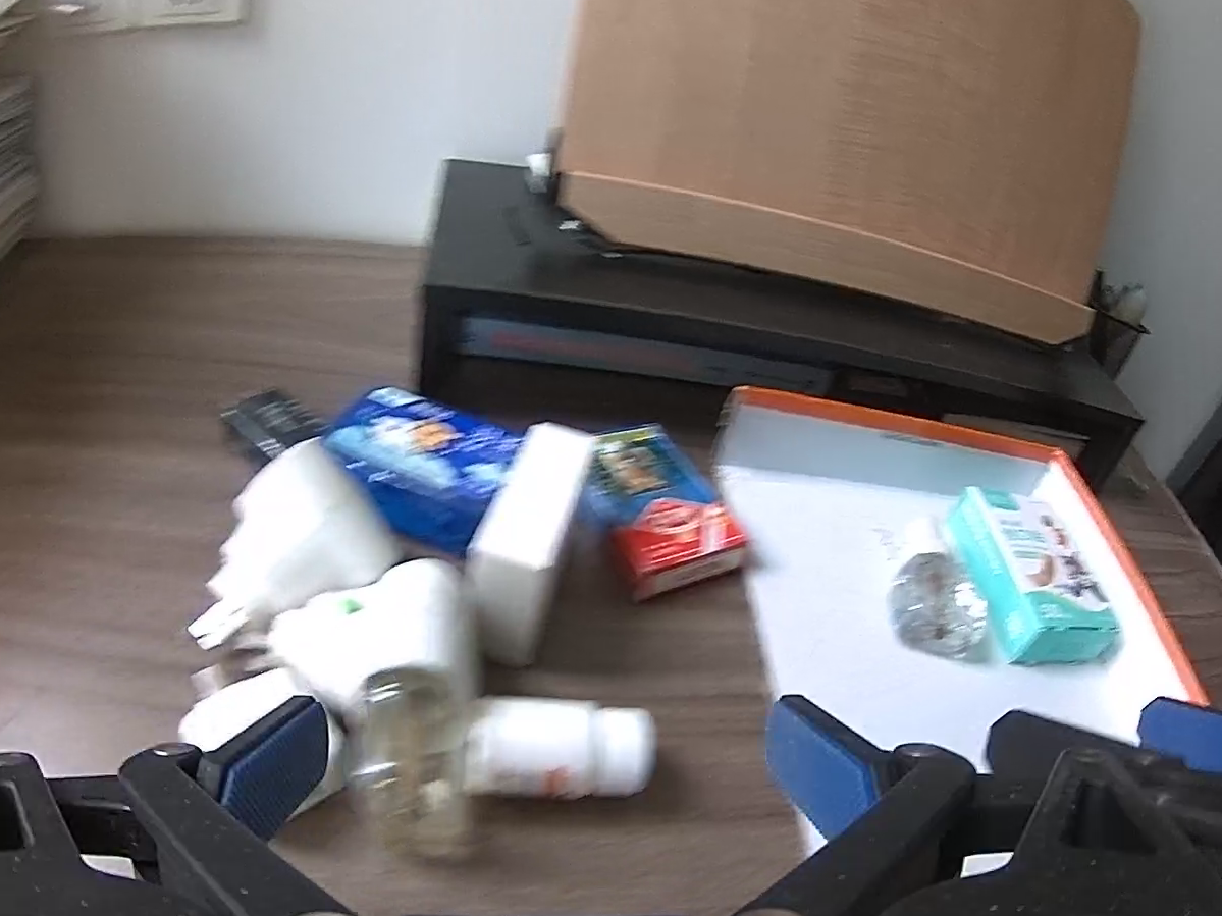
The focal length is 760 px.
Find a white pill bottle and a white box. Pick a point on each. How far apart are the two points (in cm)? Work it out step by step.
White pill bottle: pixel (560, 749), depth ≈ 23.5 cm
White box: pixel (531, 540), depth ≈ 25.8 cm
Offset across the image ≈ 6.7 cm
Depth offset = 25.8 - 23.5 = 2.3 cm
Distance = sqrt(offset across the image^2 + depth offset^2) = sqrt(6.7^2 + 2.3^2) = 7.1 cm
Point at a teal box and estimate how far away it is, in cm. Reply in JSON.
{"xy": [1030, 576], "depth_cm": 32.8}
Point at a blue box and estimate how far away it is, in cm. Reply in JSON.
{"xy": [422, 464], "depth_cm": 31.4}
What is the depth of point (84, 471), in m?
0.320
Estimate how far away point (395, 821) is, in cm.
21.6
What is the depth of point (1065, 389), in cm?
40.1
